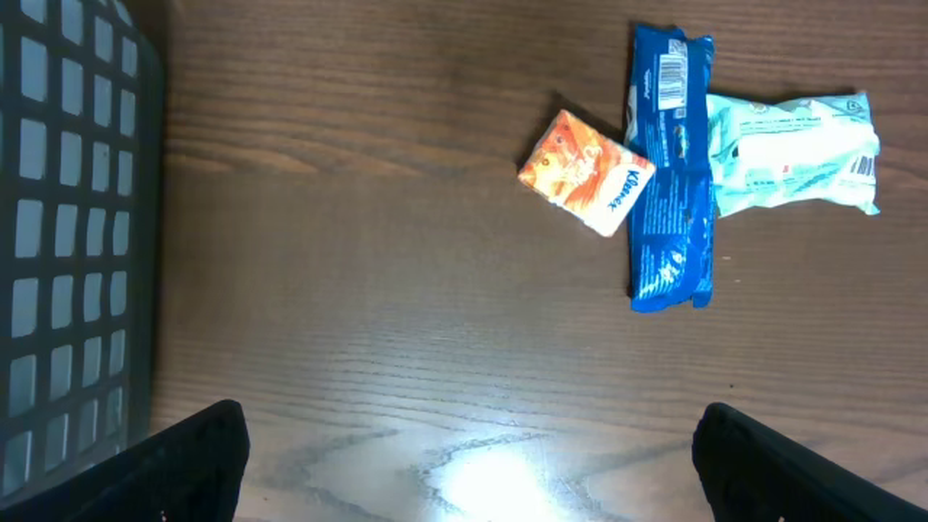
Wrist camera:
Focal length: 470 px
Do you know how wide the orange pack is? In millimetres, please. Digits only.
49
